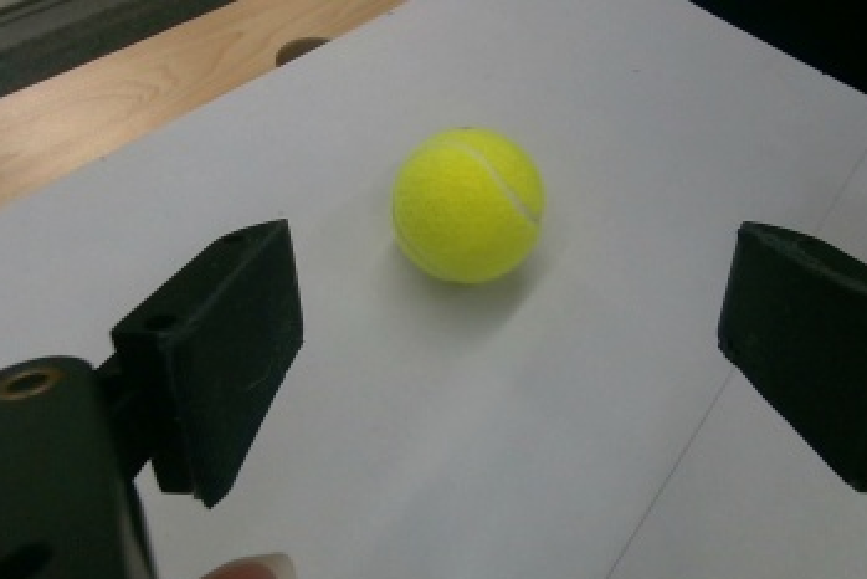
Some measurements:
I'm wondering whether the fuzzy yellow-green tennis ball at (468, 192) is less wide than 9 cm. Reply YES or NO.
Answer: YES
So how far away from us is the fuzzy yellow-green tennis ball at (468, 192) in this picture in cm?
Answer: 20.8
